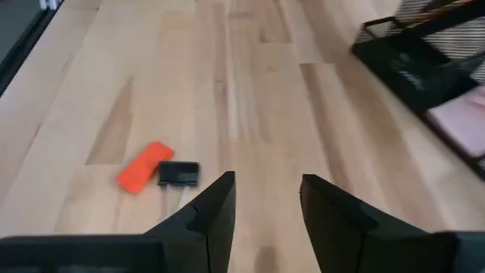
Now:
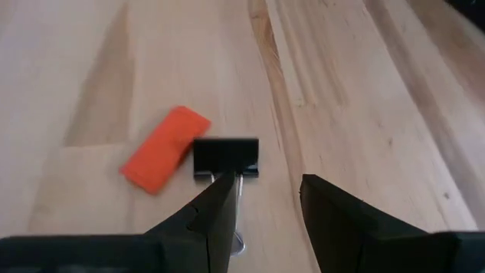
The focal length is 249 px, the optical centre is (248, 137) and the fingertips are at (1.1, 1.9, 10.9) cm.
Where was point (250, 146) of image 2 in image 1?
[192, 167]
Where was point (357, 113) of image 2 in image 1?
[276, 148]
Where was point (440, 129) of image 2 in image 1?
[336, 161]
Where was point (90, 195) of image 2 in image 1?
[97, 195]
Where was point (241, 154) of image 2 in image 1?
[187, 171]
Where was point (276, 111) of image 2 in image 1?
[220, 146]
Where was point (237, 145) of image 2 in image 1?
[185, 166]
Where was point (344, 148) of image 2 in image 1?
[261, 171]
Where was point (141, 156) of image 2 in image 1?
[129, 171]
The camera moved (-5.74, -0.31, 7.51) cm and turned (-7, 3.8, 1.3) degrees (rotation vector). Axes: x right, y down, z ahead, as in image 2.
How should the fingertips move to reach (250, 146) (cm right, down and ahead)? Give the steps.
In image 1: (192, 167)
Lens distortion: small
Without the rotation = (192, 167) rotated by (7, -3.8, -1.3) degrees = (175, 138)
Disparity in x = 175 - 250 = -75 px
Pixels from centre = 175 - 248 = -73 px
Depth = (focal length * move right - pixels from centre * move ahead) / disparity = (249 * (-5.74) - (-73) * 7.51) / (-75) = (-1429.26 - (-548.23)) / (-75) = -881.03 / (-75) = 11.7 cm
Right of the camera = (x - centre x) * depth / focal length = (250 - 248) * 11.7 / 249 = 0.1 cm
Down from the camera = (y - centre y) * depth / focal length = (146 - 137) * 11.7 / 249 = 0.4 cm
Offset = (right, down, depth) - fingertips = (0.1, 0.4, 11.7) - (1.1, 1.9, 10.9) = (-1.0, -1.5, 0.8) cm
Would closing now pinch that exact spot? maybe
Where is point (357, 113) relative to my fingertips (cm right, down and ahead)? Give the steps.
In image 1: (276, 148)
Lens distortion: small
Without the rotation = (276, 148) rotated by (7, -3.8, -1.3) degrees = (259, 117)
Disparity in x = 259 - 357 = -98 px
Pixels from centre = 259 - 248 = 11 px
Depth = (focal length * move right - pixels from centre * move ahead) / disparity = (249 * (-5.74) - 11 * 7.51) / (-98) = (-1429.26 - 82.61) / (-98) = -1511.87 / (-98) = 15.4 cm
Right of the camera = (x - centre x) * depth / focal length = (357 - 248) * 15.4 / 249 = 6.7 cm
Down from the camera = (y - centre y) * depth / focal length = (113 - 137) * 15.4 / 249 = -1.5 cm
Offset = (right, down, depth) - fingertips = (6.7, -1.5, 15.4) - (1.1, 1.9, 10.9) = (5.6, -3.4, 4.5) cm
Would closing now pinch that exact spot? no
